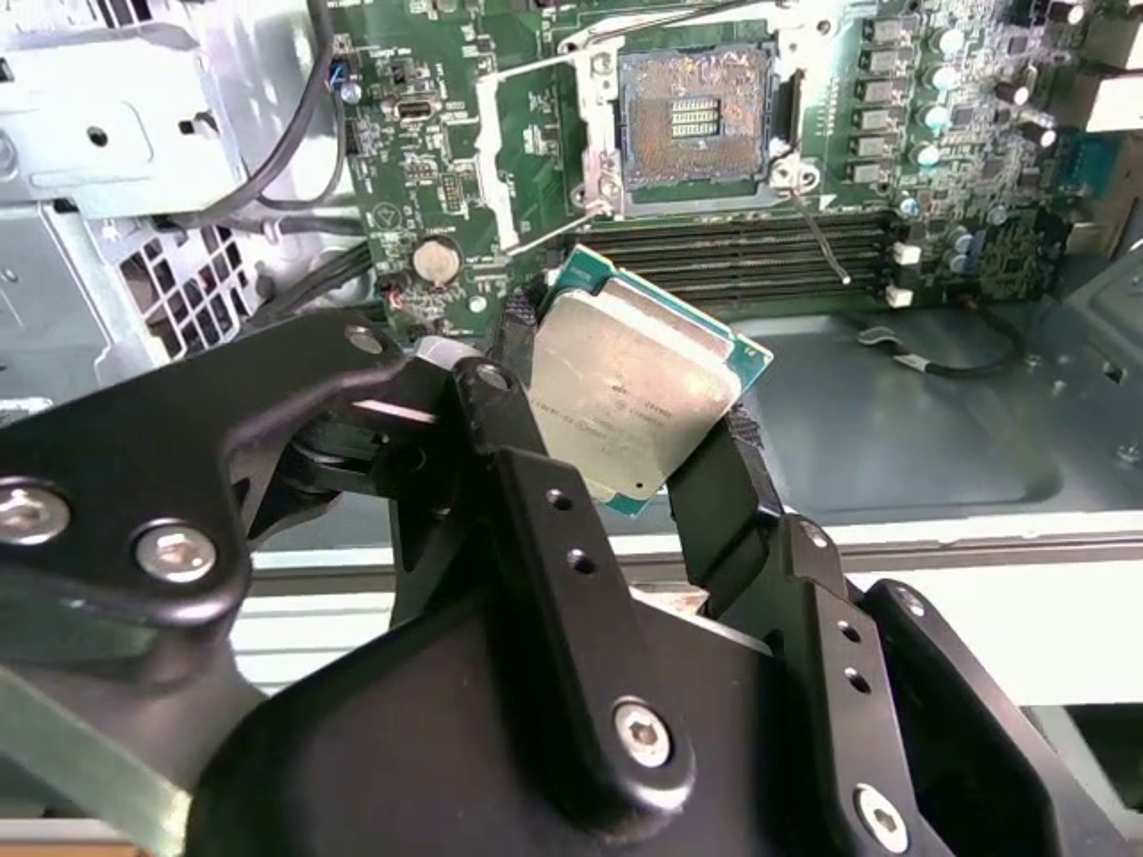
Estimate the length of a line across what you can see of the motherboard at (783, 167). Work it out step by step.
Real size ≈ 30.6 cm
Endpoints: (352, 167), (1122, 167)
Apparent size = 1122 − 352 = 770 px
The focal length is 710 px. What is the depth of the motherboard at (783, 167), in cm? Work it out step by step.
Distance from the camera = focal length × real size ÷ apparent size = 710 × 30.6 ÷ 770 = 28.2 cm
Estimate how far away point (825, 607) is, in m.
0.10
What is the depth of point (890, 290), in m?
0.31
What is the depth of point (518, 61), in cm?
27.0
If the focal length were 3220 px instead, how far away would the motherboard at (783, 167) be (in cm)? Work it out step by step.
Distance from the camera = focal length × real size ÷ apparent size = 3220 × 30.6 ÷ 770 = 128.0 cm
